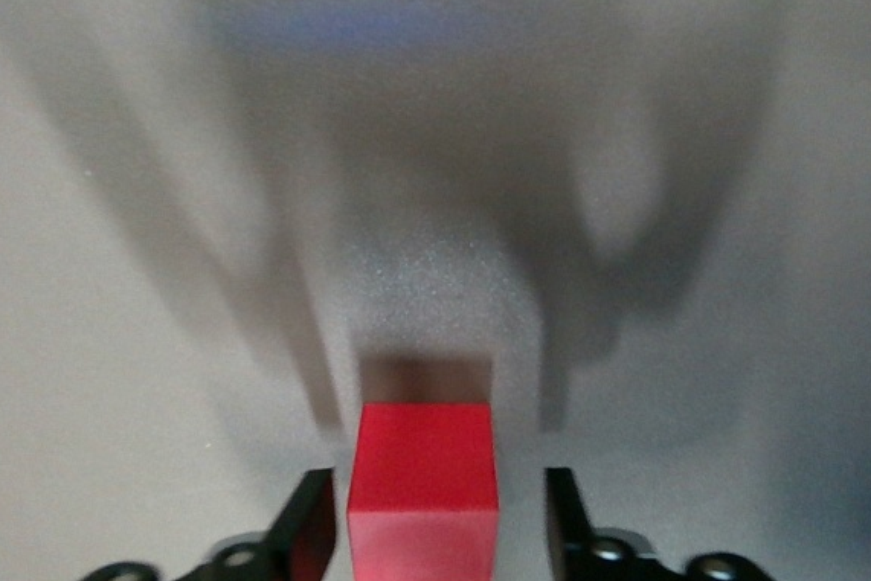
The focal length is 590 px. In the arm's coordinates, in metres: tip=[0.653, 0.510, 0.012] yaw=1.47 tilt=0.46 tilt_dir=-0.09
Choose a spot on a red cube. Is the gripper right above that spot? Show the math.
Red cube: pixel (421, 513)
Spot straight below the gripper: (439, 494)
Error right in the image ≈ -0.003 m
Error up in the image ≈ 0.025 m, ignoring height (the point only appears below the landing spot because of the viewpoint)
Image right, in the arm's axes = (cos(yaw), sin(yaw)) = (cos(1.47), sin(1.47)) = (0.101, 0.995)
Image up, in the arm's axes = (-sin(yaw), cos(yaw)) = (-0.995, 0.101)
Move = error right × image right + error up × image up = -0.003 × (0.101, 0.995) + 0.025 × (-0.995, 0.101) = (-0.025, 0.000) m
Target = tip + move = (0.653, 0.510) + (-0.025, 0.000) = (0.628, 0.510) m
Distance to move = √((-0.025)² + 0.000²) = 0.025 m
Lined up (within 0.02 m)? 0.025 ≥ 0.02, so no
